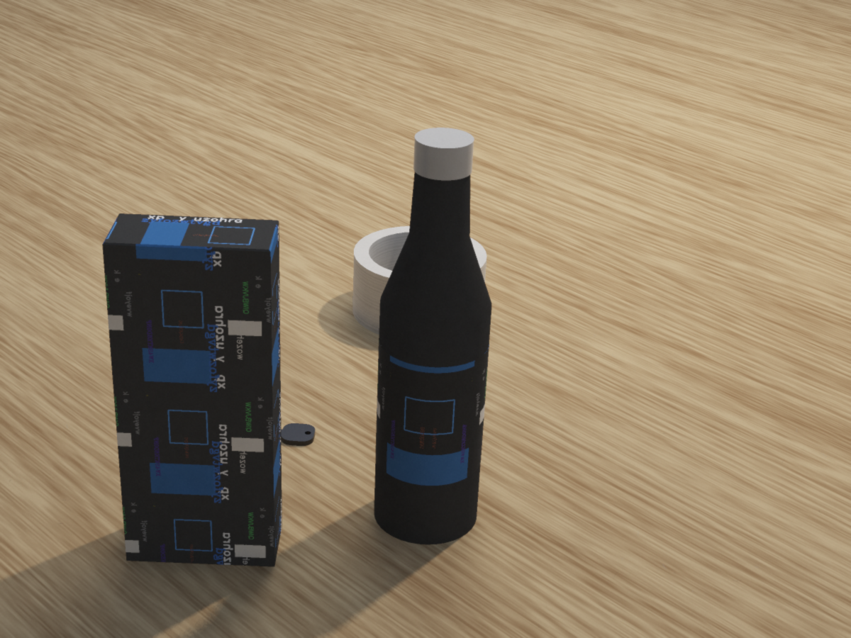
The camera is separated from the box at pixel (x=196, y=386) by 68.4 cm.
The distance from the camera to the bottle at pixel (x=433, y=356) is 70.4 cm.
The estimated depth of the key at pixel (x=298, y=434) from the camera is 85.0 cm.
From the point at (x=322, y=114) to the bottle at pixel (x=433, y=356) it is 74.0 cm.
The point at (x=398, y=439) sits 73.5 cm from the camera.
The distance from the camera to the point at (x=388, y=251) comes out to 102.4 cm.
